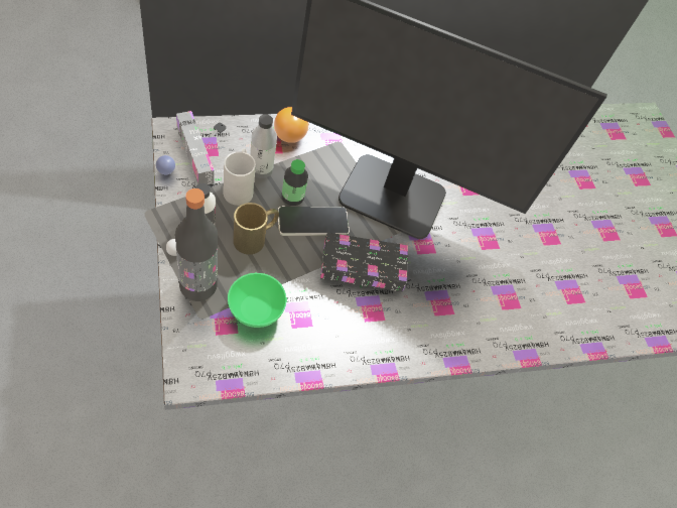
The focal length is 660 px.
- the spot at pixel (74, 46) depth: 2.61 m
- the spot at pixel (325, 216) depth: 1.45 m
- the bottle @ (196, 250) depth: 1.14 m
- the bowl @ (257, 299) depth: 1.32 m
- the spot at pixel (316, 131) depth: 1.59 m
- the mug @ (237, 183) depth: 1.37 m
- camera proximity the spot at pixel (517, 353) vs the spot at pixel (210, 48): the spot at pixel (517, 353)
